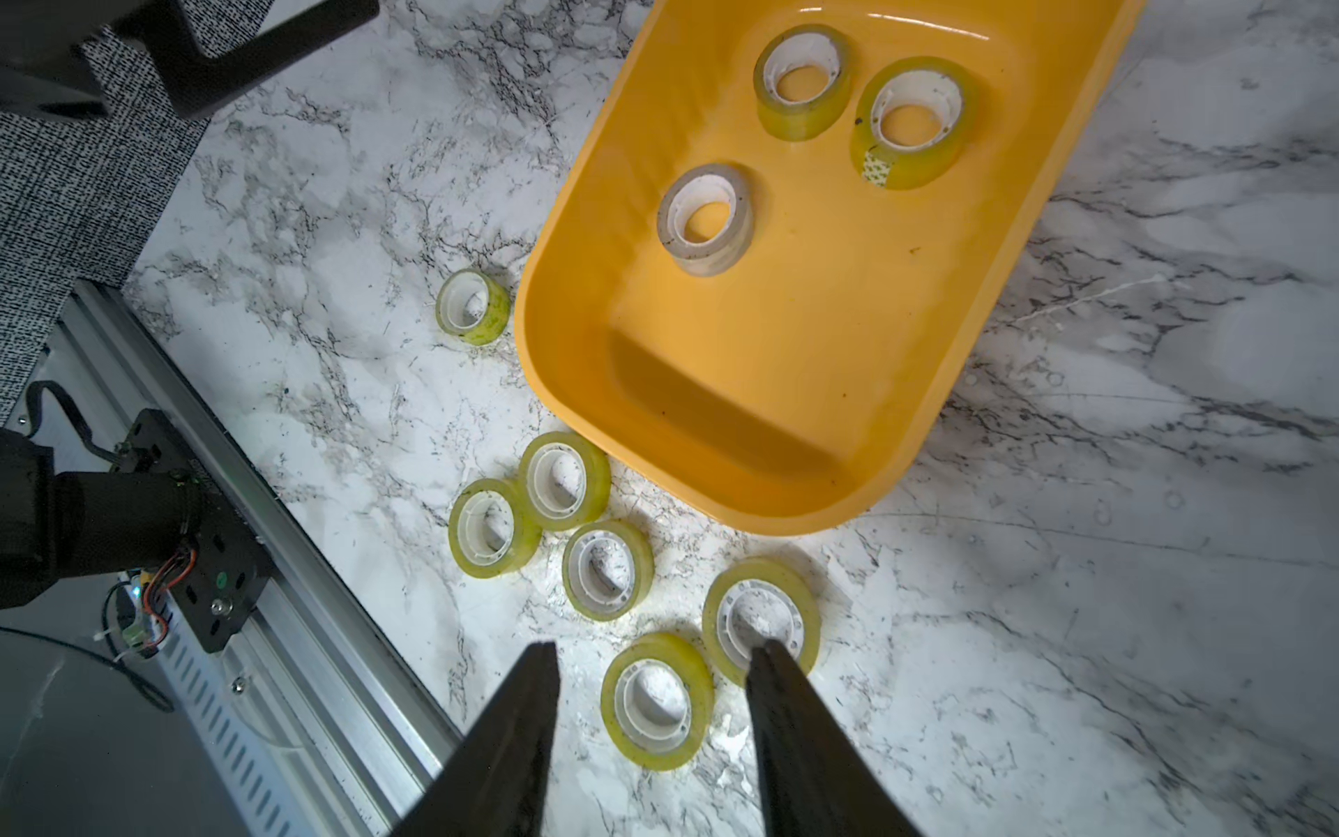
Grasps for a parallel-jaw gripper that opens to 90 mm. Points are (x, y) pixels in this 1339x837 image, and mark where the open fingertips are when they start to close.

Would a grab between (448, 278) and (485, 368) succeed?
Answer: Yes

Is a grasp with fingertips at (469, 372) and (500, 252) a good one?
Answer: Yes

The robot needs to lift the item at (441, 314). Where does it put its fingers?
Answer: [[457, 358], [501, 264]]

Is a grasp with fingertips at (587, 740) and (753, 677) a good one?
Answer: No

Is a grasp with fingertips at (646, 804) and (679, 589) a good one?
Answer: Yes

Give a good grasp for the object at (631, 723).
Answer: [[603, 651], [727, 741]]

